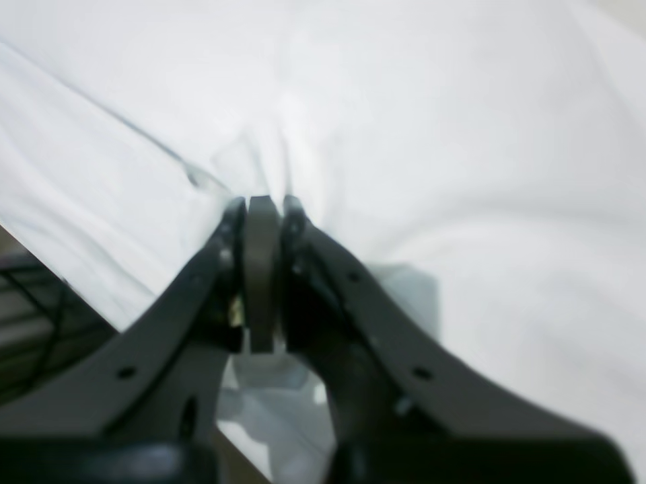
The point at <36, 227> has a depth from the camera of 19.0cm.
In the depth comparison of the point at <496, 123> and the point at <177, 179>, the closer one is the point at <496, 123>.
Between the point at <1, 389> and the point at <281, 42>, the lens is nearest to the point at <281, 42>.
The camera is separated from the point at <593, 261> by 13.0cm.
Straight-line distance, the point at <515, 59> to the point at <496, 123>: 2.2cm.
The camera depth at the point at <515, 59> is 13.2cm.
